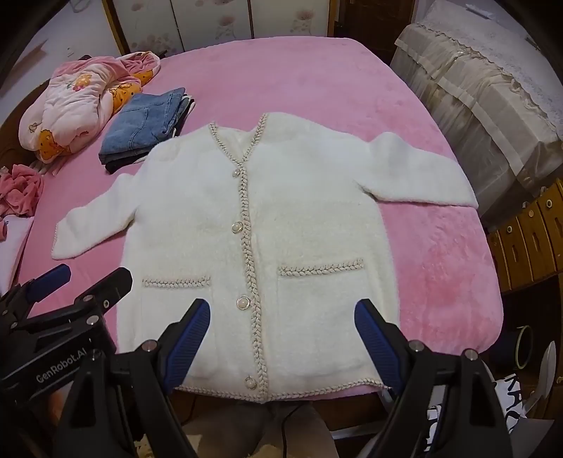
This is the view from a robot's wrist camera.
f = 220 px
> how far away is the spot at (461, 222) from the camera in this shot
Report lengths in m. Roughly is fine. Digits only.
0.38
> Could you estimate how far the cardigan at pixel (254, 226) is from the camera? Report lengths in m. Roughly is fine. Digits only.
0.39
